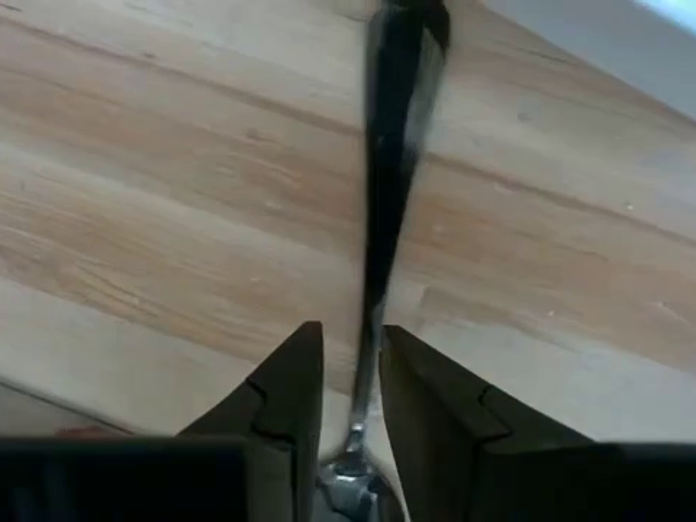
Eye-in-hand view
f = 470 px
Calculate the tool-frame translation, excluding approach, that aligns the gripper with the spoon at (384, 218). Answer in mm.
right by 10 millimeters, up by 22 millimeters
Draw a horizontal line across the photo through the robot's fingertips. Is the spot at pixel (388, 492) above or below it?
below
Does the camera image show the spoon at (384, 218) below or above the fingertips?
above
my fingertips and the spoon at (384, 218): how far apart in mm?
around 38 millimeters
